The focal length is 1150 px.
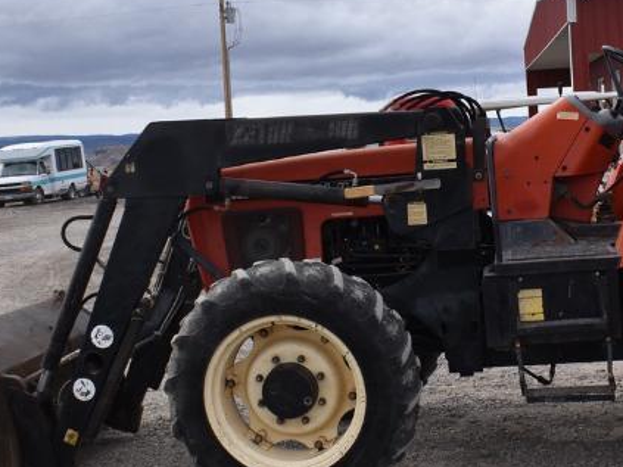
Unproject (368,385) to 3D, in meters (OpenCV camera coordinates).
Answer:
(0.22, 0.57, 4.32)

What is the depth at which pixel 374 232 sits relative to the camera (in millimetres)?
5105

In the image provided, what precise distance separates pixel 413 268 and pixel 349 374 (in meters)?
0.80

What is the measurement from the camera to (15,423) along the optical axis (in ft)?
16.0

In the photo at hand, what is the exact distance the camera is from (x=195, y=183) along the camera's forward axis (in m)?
4.83

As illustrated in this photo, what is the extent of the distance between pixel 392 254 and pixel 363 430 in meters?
1.00

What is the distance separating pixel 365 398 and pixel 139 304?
1.11 meters

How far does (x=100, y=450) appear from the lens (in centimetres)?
561

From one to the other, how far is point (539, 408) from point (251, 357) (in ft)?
6.68

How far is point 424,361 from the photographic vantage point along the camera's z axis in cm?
557

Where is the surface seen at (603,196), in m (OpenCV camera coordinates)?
(1.31, -0.17, 5.10)

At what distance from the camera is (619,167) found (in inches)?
203

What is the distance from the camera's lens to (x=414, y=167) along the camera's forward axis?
195 inches

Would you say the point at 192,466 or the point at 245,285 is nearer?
the point at 245,285

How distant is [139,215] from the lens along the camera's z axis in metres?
4.84

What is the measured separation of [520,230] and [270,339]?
120 cm

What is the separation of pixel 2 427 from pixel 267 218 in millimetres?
1382

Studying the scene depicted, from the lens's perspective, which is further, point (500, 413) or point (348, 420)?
point (500, 413)

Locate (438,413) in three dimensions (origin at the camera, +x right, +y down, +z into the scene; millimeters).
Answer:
(657, 931, 5954)

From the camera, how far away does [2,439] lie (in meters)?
4.81
